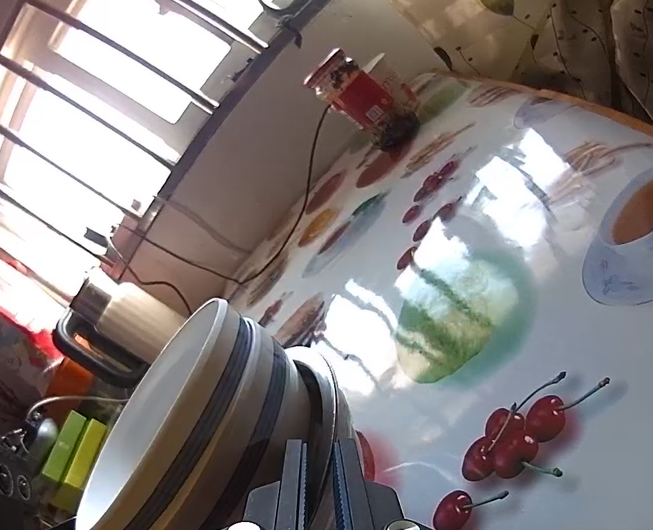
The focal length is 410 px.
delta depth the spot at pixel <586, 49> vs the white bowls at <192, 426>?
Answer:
roughly 26.0 cm
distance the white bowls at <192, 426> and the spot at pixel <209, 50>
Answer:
roughly 79.6 cm
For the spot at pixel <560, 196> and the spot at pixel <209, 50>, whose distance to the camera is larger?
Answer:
the spot at pixel <209, 50>
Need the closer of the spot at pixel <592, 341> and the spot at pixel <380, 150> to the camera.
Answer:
the spot at pixel <592, 341>
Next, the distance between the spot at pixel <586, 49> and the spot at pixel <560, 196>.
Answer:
roughly 33.1 cm
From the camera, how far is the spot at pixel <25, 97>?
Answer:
roughly 69.7 cm
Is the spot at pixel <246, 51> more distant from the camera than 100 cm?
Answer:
no
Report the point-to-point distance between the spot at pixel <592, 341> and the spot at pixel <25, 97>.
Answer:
roughly 105.9 cm
